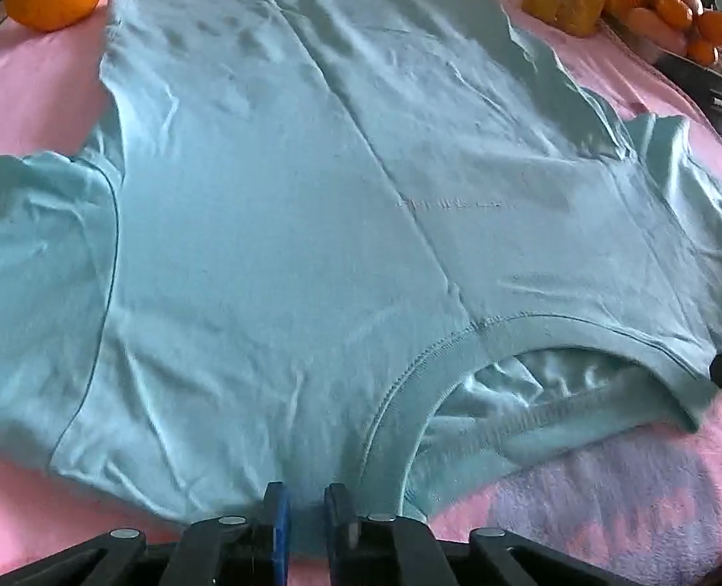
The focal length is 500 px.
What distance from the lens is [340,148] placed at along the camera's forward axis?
262 millimetres

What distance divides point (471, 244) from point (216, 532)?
0.589 ft

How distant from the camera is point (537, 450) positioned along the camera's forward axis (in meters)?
0.173

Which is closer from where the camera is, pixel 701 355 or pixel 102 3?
pixel 701 355

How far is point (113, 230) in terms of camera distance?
0.678ft

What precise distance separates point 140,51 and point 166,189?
0.170 meters

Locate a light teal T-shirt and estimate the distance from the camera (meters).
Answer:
[281, 232], 0.219 meters

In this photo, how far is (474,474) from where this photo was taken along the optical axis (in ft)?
0.539

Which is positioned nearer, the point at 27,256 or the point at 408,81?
the point at 27,256

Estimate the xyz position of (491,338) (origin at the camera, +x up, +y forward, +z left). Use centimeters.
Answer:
(-1.8, 20.0, -5.4)

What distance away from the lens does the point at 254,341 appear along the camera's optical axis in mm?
184

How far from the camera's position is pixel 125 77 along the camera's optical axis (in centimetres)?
28.6

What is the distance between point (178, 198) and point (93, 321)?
0.075m

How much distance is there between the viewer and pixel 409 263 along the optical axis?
0.218m

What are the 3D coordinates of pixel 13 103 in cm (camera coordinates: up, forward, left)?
(15.2, 27.9, 24.3)

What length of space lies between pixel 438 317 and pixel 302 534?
0.102 metres

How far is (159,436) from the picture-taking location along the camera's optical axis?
156mm

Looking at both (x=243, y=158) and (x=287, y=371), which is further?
(x=243, y=158)
